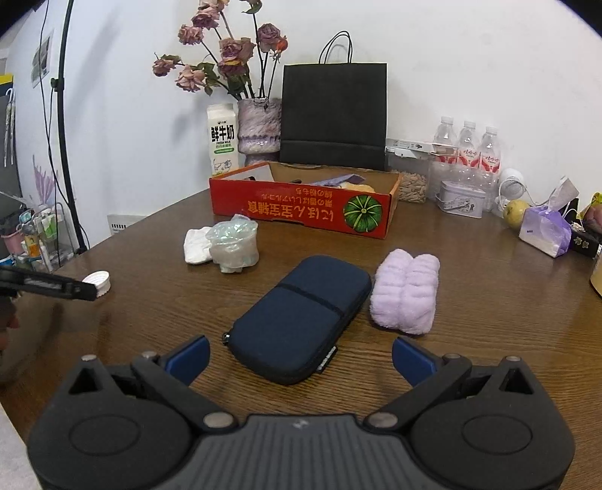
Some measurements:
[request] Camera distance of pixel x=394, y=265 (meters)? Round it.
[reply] About 0.25m.
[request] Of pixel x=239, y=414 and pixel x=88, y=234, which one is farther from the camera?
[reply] Pixel x=88, y=234, by depth.
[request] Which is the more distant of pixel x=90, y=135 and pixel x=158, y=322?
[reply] Pixel x=90, y=135 is further.
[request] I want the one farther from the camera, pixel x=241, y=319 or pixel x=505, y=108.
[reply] My answer is pixel x=505, y=108.
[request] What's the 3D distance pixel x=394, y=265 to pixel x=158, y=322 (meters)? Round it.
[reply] roughly 0.23m
